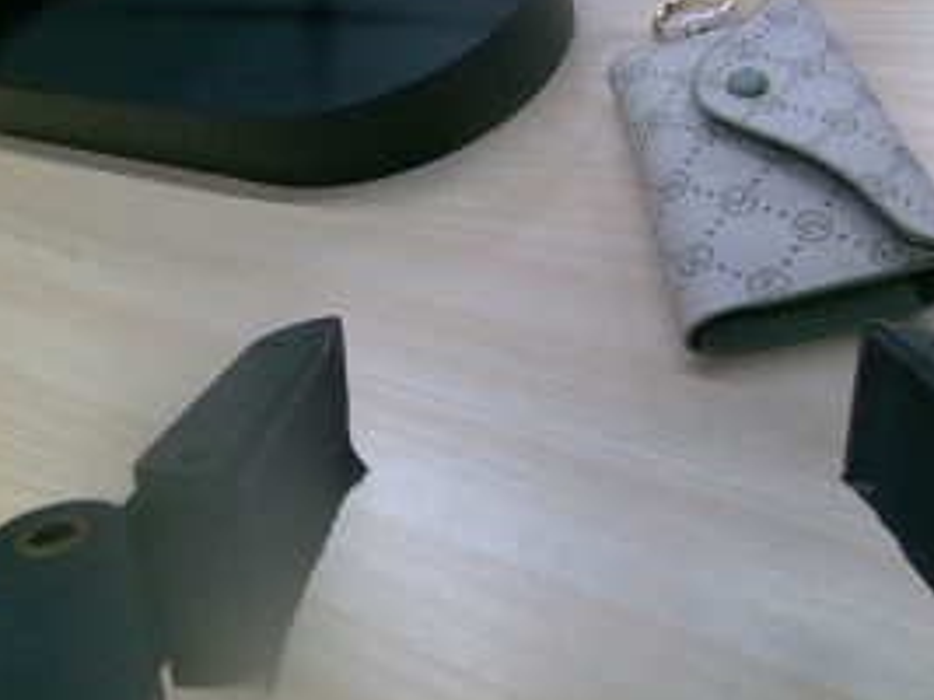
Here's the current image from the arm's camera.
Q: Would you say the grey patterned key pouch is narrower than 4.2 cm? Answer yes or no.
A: No.
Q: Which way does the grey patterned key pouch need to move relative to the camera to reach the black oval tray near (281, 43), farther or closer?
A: farther
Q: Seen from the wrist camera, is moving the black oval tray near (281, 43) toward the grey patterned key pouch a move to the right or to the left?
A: right
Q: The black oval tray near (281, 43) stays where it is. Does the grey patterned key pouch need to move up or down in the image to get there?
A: up
